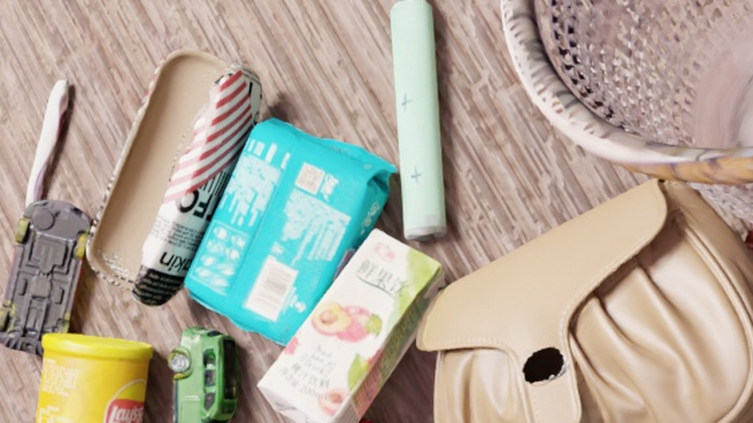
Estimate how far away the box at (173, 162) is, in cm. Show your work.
Opposite edges: (222, 61), (119, 286)
Physical span: about 15.8 cm
Span in pixels = sqrt((222 - 119)^2 + (286 - 61)^2) = 247 px
Focal length: about 1230 px
Depth = focal length * physical span / span in pixels = 1230 * 15.8 / 247 = 78.7 cm
